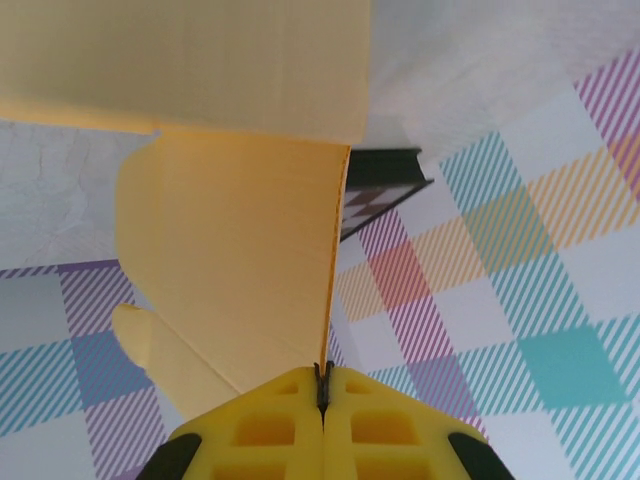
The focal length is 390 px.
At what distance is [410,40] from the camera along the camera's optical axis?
0.876 ft

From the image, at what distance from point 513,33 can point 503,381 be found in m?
0.415

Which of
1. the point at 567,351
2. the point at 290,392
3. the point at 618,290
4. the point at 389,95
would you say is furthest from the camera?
the point at 567,351

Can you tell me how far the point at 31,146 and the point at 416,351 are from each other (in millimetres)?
539

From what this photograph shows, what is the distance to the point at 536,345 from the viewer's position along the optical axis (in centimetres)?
48.1

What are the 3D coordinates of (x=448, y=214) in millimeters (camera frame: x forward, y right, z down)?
(544, 185, -37)

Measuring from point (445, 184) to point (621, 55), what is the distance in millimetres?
226

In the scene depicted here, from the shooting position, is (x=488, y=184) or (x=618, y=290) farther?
(x=488, y=184)

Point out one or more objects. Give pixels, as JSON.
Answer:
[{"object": "paper box", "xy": [239, 261]}]

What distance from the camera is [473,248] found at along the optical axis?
0.525m

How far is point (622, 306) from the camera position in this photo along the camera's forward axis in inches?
16.43

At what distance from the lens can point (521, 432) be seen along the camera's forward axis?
1.645 ft

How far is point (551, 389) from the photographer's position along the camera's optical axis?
473 mm

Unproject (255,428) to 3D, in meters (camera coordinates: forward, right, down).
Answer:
(0.070, -0.011, 0.034)

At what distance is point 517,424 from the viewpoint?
19.86 inches

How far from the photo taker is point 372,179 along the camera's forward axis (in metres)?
0.412

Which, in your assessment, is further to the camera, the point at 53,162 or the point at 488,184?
the point at 488,184

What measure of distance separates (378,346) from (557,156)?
38.1 cm
